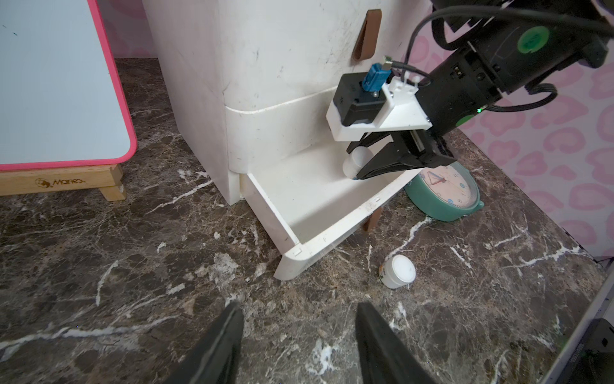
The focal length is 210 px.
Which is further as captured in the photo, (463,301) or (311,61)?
(463,301)

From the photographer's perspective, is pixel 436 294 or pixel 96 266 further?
pixel 436 294

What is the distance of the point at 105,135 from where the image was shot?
0.222 meters

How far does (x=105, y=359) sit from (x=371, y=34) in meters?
0.377

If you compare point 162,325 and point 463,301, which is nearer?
point 162,325

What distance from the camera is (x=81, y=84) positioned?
197mm

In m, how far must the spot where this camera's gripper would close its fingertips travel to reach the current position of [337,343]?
0.186

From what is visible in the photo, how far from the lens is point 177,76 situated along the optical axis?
232mm

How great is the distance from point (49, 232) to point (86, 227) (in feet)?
0.108

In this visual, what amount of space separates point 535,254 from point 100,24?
67.4cm

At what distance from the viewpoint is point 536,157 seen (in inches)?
20.18

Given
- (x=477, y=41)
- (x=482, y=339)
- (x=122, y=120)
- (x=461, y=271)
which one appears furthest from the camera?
(x=461, y=271)

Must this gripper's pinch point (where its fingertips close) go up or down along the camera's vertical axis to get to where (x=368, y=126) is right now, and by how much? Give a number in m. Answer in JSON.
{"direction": "up", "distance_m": 0.102}

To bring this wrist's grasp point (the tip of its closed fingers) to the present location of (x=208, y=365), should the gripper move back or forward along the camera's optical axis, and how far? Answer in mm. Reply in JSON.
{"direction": "back", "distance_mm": 34}

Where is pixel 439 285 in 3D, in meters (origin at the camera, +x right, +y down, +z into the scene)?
(0.201, 0.127, 0.308)

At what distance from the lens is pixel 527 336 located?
0.978 ft

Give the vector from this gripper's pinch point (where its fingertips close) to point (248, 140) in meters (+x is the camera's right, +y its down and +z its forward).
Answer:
(-0.050, -0.096, 0.113)

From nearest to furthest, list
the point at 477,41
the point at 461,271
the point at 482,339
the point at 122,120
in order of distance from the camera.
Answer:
the point at 477,41
the point at 122,120
the point at 482,339
the point at 461,271

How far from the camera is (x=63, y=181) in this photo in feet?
0.698

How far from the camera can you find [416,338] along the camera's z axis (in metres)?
0.263

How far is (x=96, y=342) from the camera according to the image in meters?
0.197

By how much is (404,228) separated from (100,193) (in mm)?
429

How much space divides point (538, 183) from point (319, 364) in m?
0.658

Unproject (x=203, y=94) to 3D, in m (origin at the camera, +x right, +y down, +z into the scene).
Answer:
(-0.088, -0.083, 0.198)

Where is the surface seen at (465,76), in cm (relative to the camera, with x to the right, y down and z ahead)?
(13.7, -8.9, 17.7)

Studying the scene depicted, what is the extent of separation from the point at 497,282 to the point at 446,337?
0.472 feet

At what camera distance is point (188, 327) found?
0.218 meters
